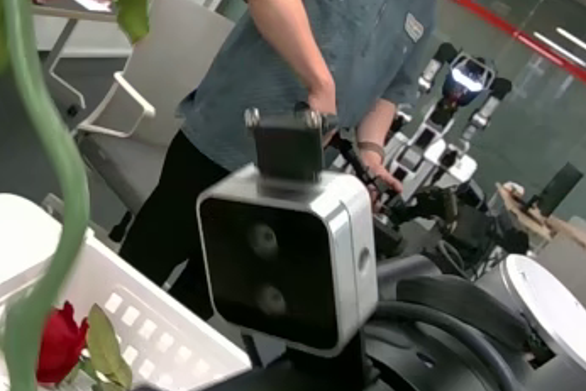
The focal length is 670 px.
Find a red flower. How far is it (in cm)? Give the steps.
Pixel: (61, 346)
Edge pixels: (55, 385), (71, 305)
Size in pixels = √((71 − 55)² + (385 − 305)²) = 82 px
Actual size ≈ 8.1 cm
Distance = focal length × actual size ÷ size in pixels = 670 × 8.1 ÷ 82 = 66.2 cm
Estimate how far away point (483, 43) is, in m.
5.26
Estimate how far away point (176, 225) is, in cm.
135.5
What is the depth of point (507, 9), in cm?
523.2
